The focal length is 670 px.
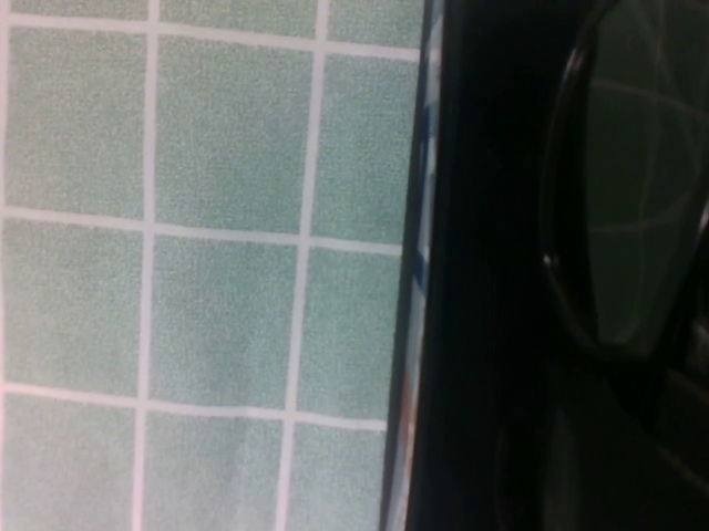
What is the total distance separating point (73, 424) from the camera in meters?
0.20

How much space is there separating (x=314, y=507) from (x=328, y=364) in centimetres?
4.3

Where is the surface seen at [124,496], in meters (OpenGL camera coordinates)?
(-0.067, -0.064, -0.200)

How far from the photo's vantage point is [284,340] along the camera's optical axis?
18.9cm

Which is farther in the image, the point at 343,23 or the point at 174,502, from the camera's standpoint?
the point at 174,502

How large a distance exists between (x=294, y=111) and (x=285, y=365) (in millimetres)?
70

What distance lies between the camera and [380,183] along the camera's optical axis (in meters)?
0.18

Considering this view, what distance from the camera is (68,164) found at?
0.18m

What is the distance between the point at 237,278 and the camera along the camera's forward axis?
18.7 cm

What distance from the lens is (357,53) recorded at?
17.5 cm

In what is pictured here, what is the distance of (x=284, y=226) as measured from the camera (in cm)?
18.4

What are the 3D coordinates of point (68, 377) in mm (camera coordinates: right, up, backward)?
(-82, -28, -194)

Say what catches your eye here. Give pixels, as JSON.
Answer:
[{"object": "glasses", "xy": [637, 199]}, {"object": "case wall", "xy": [478, 277]}]

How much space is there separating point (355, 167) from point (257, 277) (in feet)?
0.13

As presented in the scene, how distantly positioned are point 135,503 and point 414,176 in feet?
0.41

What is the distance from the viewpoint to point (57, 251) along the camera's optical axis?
0.618 ft
